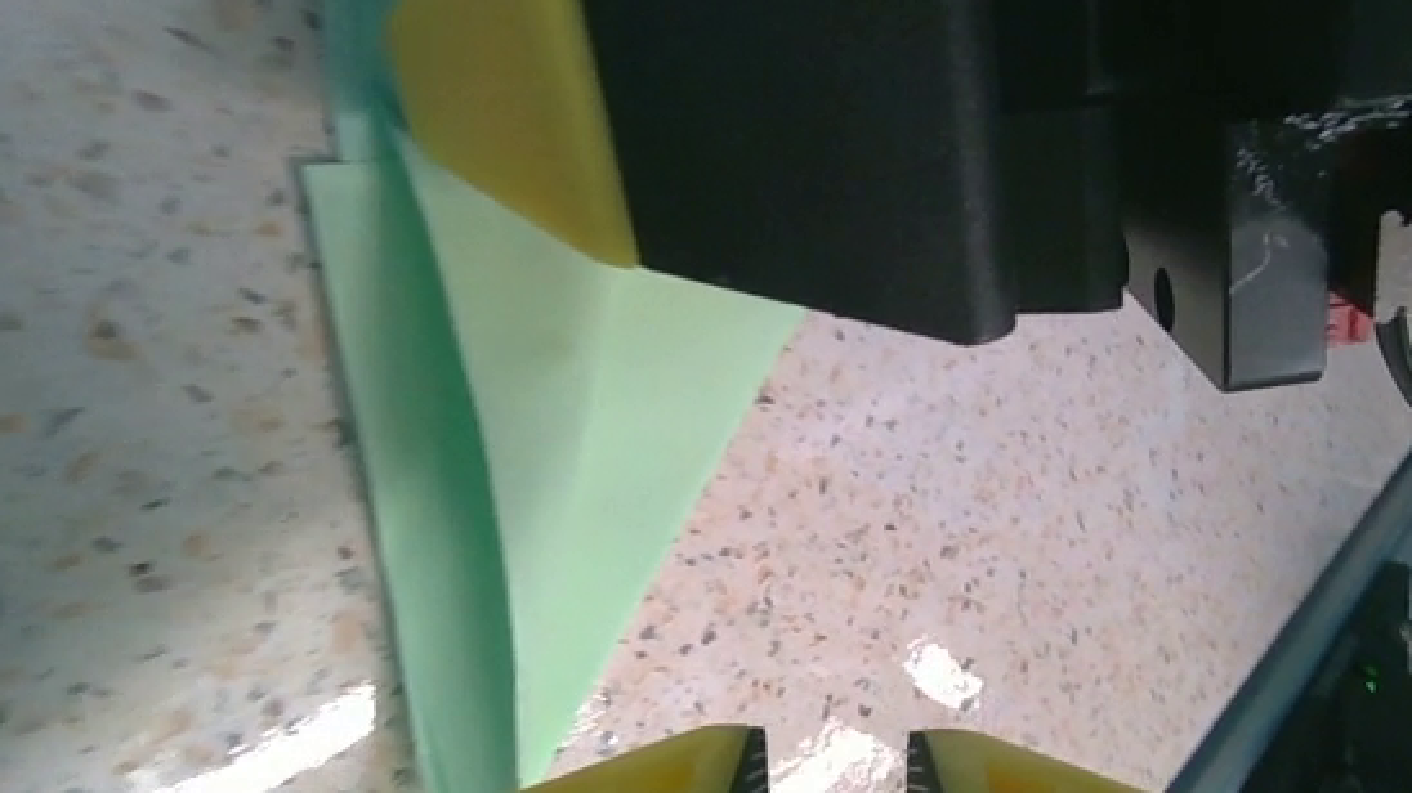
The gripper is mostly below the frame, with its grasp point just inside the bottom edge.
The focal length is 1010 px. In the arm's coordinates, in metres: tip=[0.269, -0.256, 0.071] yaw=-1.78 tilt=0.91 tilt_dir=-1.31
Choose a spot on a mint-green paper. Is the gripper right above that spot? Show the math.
Mint-green paper: at (547, 400)
Where the gripper would land: (491, 629)
Error right in the image ≈ 0.009 m
Error up in the image ≈ 0.031 m
Image right, in the arm's axes = (cos(yaw), sin(yaw)) = (cos(-1.78), sin(-1.78)) = (-0.208, -0.978)
Image up, in the arm's axes = (-sin(yaw), cos(yaw)) = (0.978, -0.208)
Move = error right × image right + error up × image up = 0.009 × (-0.208, -0.978) + 0.031 × (0.978, -0.208) = (0.028, -0.015) m
Target = tip + move = (0.269, -0.256) + (0.028, -0.015) = (0.297, -0.271) m
Length of the move = √(0.028² + (-0.015)²) = 0.032 m
Lined up (within 0.02 m)? 0.032 ≥ 0.02, so no
